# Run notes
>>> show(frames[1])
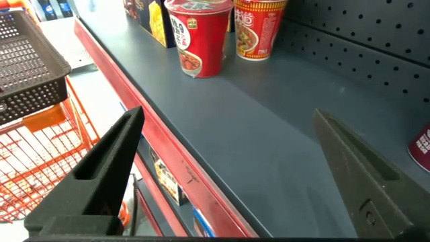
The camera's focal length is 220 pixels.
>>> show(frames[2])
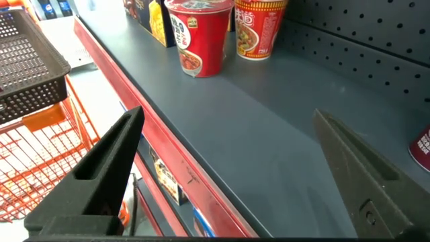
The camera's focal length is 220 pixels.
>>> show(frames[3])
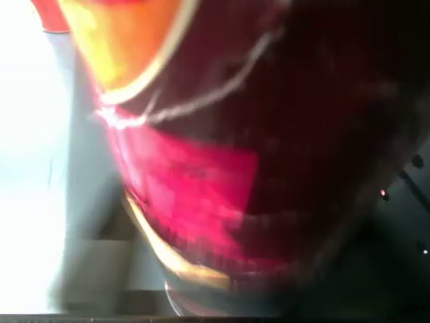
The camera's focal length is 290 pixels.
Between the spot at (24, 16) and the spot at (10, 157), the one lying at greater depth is the spot at (24, 16).
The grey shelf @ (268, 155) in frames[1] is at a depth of twenty-six centimetres.
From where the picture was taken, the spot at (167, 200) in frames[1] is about sixty-four centimetres away.
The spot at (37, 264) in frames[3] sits eighteen centimetres from the camera.
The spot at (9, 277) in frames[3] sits seventeen centimetres from the camera.
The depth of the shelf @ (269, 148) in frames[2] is twenty-seven centimetres.
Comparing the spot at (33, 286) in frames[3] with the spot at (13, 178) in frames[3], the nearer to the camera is the spot at (33, 286) in frames[3].
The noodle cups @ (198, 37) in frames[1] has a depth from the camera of thirty-four centimetres.
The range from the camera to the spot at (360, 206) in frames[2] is eight centimetres.
